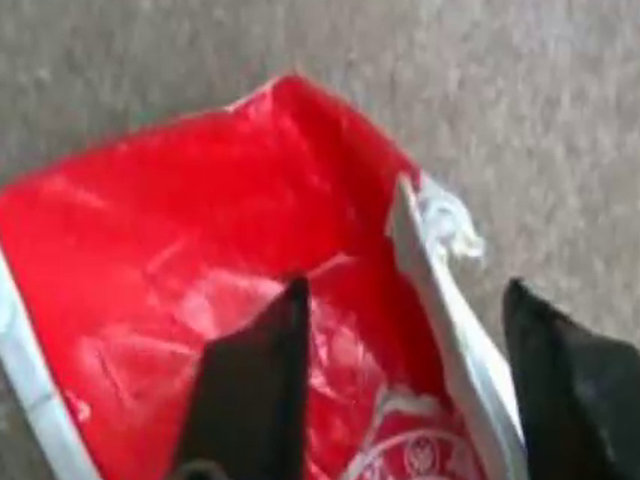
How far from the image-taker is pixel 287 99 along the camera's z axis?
147 mm

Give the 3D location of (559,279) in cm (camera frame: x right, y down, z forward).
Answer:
(6.2, 0.8, 18.7)

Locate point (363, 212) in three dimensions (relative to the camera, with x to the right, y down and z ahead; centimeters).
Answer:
(0.9, -0.4, 14.2)

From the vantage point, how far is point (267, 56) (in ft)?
0.516

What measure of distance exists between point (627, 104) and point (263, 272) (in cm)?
12.4

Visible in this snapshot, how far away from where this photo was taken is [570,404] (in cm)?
10.2

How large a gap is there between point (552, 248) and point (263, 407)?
11.2 cm

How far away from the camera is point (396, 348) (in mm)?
140

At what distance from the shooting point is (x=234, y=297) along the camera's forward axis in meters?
0.138

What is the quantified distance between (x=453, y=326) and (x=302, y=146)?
40mm

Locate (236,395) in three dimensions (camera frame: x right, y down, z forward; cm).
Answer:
(-1.2, 1.6, 10.0)

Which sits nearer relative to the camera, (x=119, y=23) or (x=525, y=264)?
(x=119, y=23)

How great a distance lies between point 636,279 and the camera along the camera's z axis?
200 mm

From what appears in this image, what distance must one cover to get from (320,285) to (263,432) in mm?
48

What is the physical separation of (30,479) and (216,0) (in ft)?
0.257

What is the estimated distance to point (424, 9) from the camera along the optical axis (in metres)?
0.177

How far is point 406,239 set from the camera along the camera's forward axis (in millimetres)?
137

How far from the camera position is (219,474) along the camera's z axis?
0.087m
